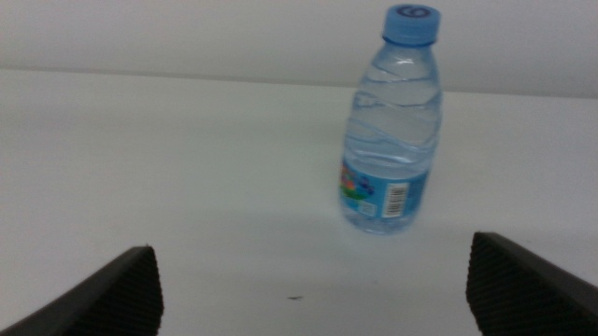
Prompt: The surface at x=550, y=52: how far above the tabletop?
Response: 1.4 inches

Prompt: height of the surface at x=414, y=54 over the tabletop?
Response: 5.9 inches

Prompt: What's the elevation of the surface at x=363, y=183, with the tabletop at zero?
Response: 2.5 inches

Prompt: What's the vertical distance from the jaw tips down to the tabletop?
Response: 6.3 inches

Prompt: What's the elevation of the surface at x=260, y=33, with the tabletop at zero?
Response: 1.4 inches

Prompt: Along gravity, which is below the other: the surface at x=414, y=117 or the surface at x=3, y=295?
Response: the surface at x=3, y=295

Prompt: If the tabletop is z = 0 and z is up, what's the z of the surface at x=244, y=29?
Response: 1.6 inches

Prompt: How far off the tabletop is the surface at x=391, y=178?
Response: 2.9 inches

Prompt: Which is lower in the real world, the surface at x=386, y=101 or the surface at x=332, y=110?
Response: the surface at x=332, y=110

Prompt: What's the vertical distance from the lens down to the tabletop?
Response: 10.2 inches

